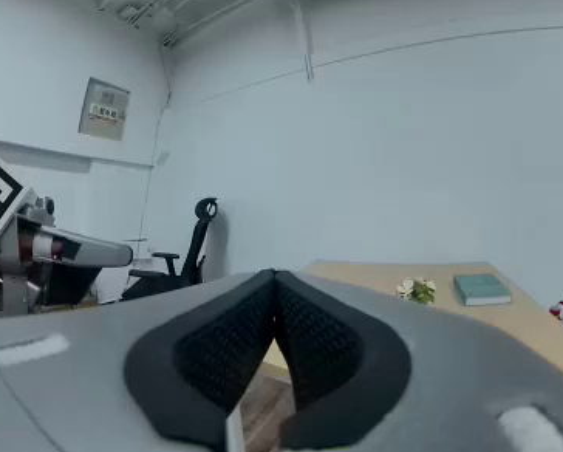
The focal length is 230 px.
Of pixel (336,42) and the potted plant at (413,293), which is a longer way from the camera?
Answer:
pixel (336,42)
